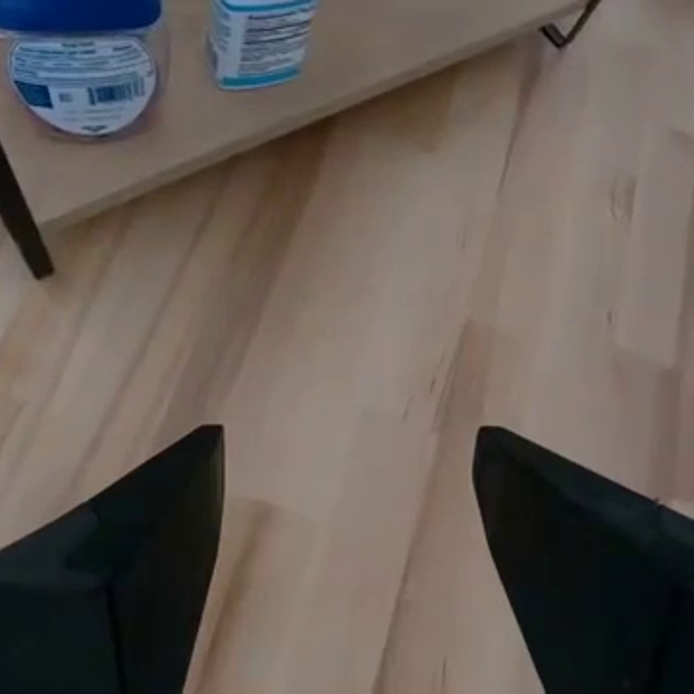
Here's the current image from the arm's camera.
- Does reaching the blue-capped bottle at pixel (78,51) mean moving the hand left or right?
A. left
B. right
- A
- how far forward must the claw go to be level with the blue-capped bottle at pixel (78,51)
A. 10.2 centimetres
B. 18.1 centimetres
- B
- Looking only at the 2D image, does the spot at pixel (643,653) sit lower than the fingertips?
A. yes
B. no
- A
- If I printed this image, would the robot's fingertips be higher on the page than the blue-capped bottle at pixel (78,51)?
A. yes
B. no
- B
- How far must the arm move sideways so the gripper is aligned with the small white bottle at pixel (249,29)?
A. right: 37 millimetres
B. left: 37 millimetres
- B
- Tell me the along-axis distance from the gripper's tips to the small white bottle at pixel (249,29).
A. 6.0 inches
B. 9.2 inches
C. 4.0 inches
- B
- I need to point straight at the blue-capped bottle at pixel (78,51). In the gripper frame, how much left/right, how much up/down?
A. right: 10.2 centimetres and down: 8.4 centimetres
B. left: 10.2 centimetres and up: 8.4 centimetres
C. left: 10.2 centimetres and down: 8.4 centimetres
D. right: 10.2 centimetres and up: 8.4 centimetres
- B
